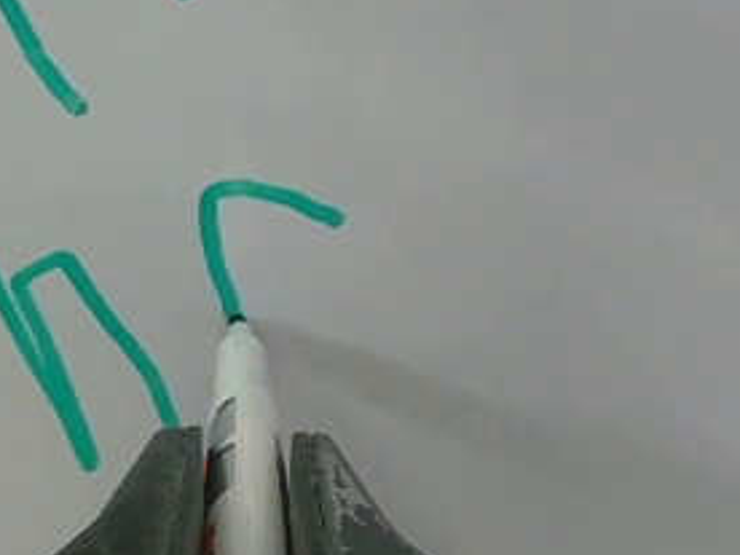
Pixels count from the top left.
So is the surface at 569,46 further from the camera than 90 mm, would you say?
Yes

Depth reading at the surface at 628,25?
About 180 mm

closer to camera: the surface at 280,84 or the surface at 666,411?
The surface at 280,84

